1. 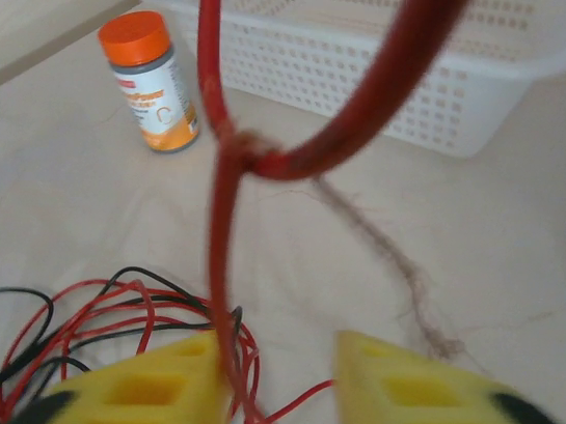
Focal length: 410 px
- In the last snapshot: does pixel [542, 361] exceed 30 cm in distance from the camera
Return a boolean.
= false
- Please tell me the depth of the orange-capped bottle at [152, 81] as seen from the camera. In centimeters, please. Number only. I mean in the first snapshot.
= 31.1
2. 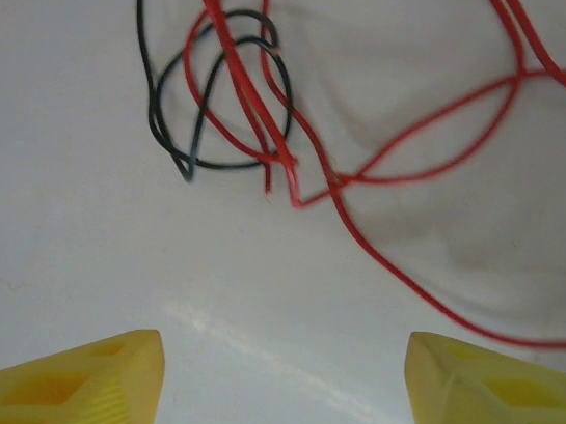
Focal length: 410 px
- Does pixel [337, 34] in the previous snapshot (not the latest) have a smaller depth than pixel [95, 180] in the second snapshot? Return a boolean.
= false
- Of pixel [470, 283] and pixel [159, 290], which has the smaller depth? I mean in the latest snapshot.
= pixel [470, 283]
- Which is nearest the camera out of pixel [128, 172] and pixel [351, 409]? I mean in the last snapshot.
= pixel [351, 409]
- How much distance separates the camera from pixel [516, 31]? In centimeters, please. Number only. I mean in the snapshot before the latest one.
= 40.5
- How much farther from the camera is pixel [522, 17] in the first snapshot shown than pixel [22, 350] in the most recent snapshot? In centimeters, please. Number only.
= 16.4
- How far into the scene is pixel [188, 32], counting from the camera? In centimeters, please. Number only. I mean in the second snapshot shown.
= 20.5
